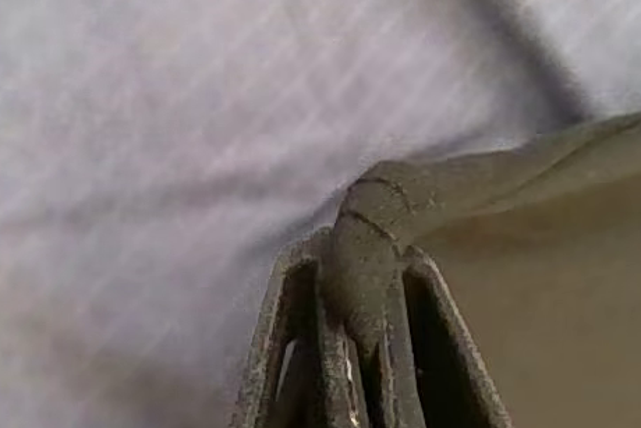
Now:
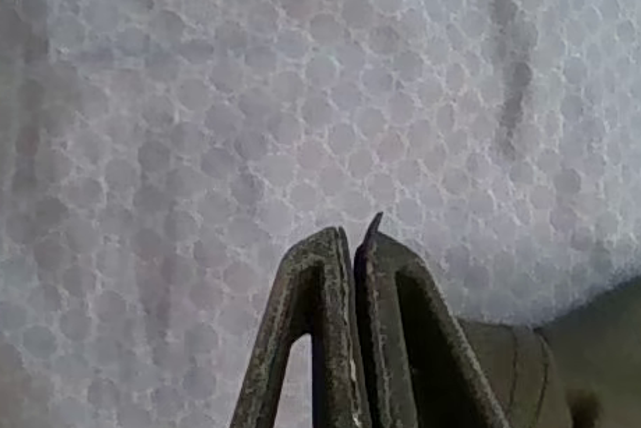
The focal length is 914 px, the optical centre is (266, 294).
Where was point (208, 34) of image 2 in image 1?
out of view
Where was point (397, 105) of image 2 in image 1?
out of view
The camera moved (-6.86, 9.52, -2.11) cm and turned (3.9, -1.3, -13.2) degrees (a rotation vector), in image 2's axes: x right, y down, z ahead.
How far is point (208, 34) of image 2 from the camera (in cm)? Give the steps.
Same point in image 1: out of view, so can't triangulate
Estimated depth ≈ 17.9 cm
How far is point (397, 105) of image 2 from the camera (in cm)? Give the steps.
Same point in image 1: out of view, so can't triangulate
Estimated depth ≈ 19.4 cm
